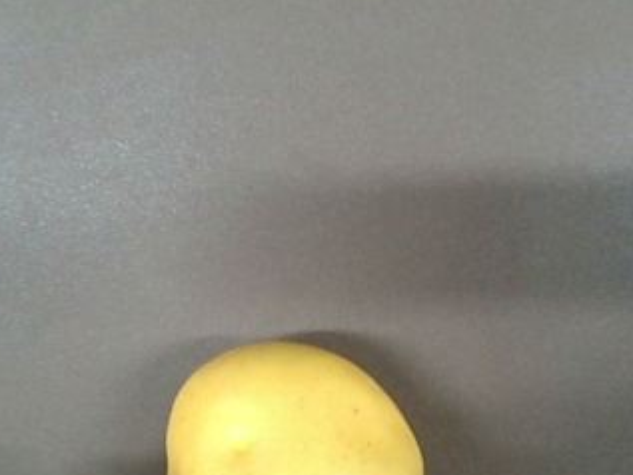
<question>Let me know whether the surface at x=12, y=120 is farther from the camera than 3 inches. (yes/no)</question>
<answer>Yes.</answer>
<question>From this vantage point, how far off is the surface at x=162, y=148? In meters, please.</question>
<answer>0.18 meters.</answer>
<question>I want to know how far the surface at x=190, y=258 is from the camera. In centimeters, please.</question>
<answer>18 centimeters.</answer>
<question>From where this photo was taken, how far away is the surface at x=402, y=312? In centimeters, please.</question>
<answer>18 centimeters.</answer>
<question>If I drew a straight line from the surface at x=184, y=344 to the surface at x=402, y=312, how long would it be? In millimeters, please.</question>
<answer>52 millimeters.</answer>
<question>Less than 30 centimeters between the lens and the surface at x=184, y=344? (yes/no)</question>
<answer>Yes.</answer>
